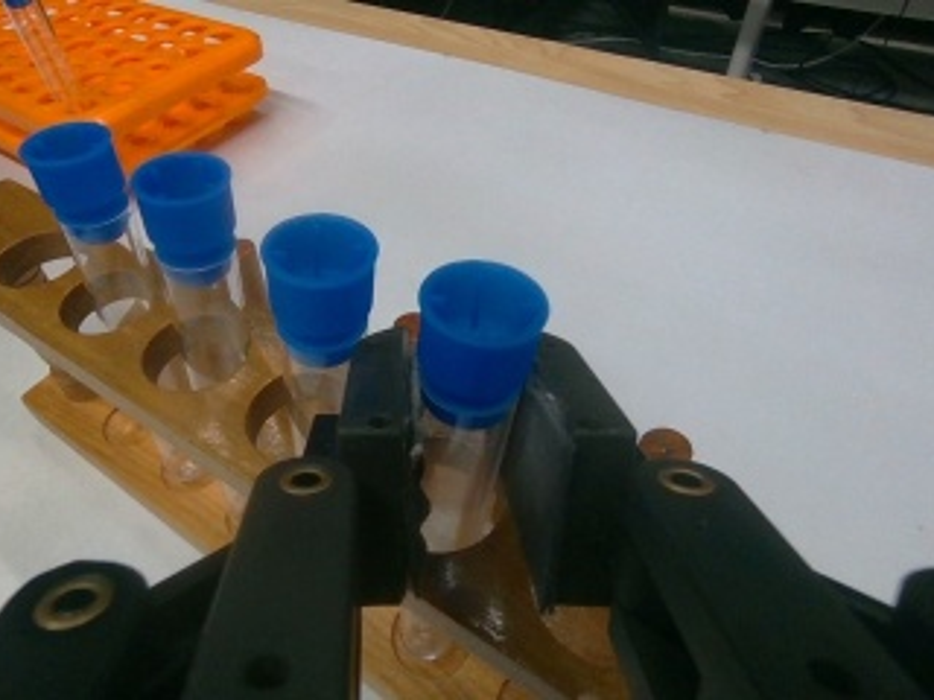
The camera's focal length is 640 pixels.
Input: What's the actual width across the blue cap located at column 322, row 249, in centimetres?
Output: 1.2cm
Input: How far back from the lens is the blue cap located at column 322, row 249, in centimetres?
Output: 7.8cm
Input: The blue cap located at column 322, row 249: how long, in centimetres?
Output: 1.9cm
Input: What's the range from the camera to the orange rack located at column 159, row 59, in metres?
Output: 0.334m
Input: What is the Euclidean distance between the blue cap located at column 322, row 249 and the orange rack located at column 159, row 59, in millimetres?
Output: 315mm
